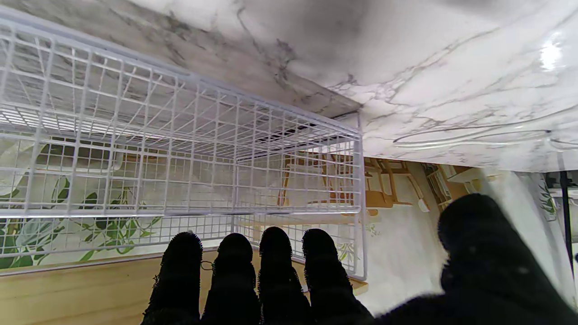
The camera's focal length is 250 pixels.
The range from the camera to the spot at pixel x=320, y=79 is 202mm.
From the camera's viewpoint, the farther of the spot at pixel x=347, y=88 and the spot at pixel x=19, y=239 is the spot at pixel x=19, y=239.
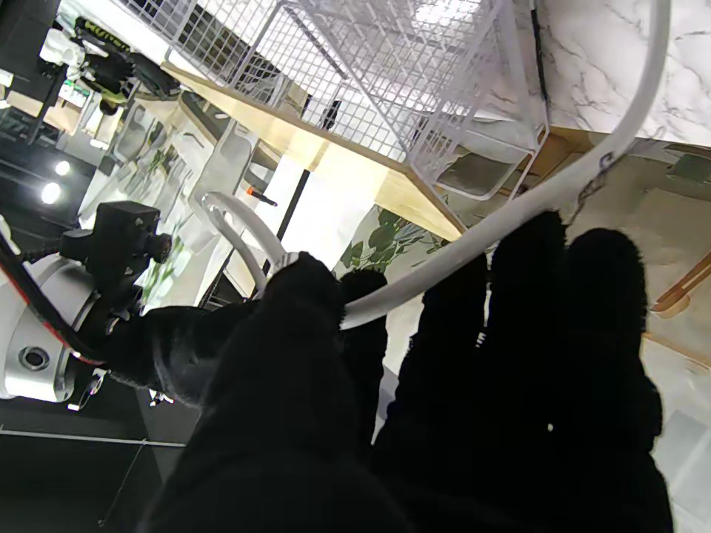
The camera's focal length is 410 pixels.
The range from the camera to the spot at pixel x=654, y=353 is 495mm.
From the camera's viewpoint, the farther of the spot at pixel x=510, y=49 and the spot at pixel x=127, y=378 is the spot at pixel x=510, y=49.
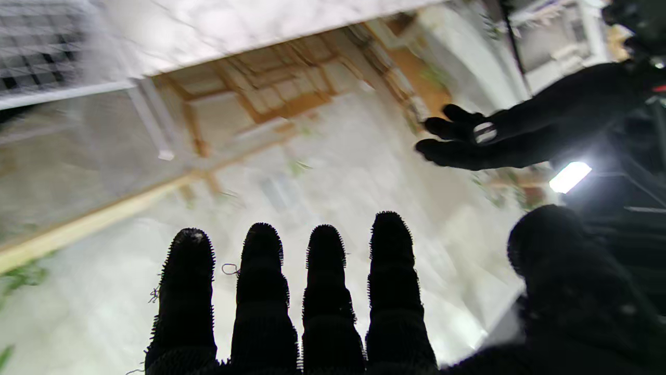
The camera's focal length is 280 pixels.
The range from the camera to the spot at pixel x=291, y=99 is 812mm.
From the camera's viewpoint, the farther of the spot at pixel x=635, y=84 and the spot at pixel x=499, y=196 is the spot at pixel x=499, y=196.
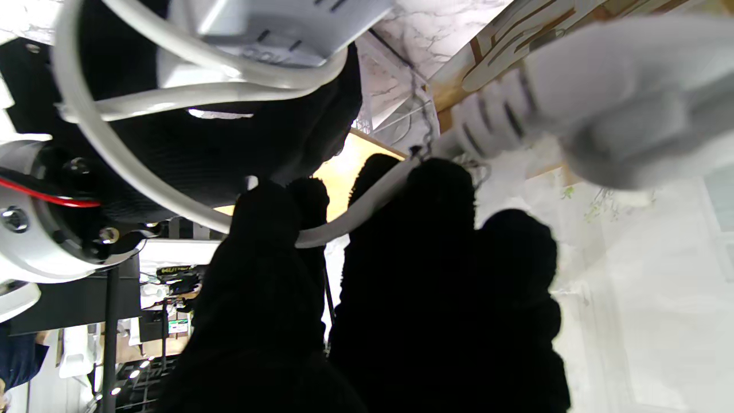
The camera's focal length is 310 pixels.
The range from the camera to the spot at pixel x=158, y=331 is 3191mm.
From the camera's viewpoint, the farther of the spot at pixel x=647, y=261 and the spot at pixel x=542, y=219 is the spot at pixel x=542, y=219.
